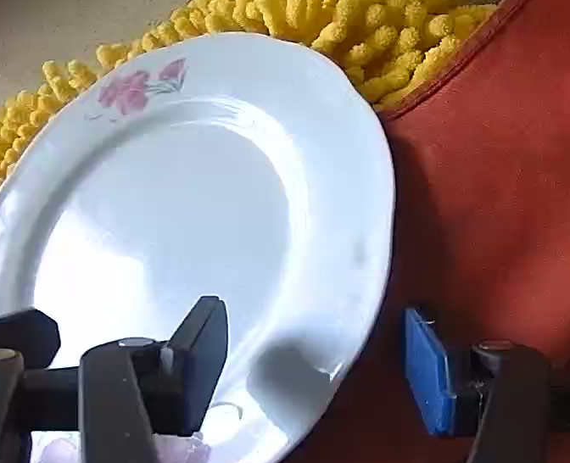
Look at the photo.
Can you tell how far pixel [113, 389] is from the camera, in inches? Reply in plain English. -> 3.3 inches, roughly.
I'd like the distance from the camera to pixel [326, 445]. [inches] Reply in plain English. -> 6.0 inches from the camera.
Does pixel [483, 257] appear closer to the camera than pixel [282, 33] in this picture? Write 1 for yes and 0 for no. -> 1
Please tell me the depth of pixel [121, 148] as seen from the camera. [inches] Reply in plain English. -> Somewhere near 8.2 inches.
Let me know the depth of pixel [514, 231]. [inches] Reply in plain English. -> It's about 6.3 inches away.
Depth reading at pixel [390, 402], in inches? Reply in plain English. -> It's 6.0 inches away.
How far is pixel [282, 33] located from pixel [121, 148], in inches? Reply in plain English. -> roughly 2.8 inches
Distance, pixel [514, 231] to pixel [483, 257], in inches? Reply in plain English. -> Roughly 0.4 inches in a straight line.
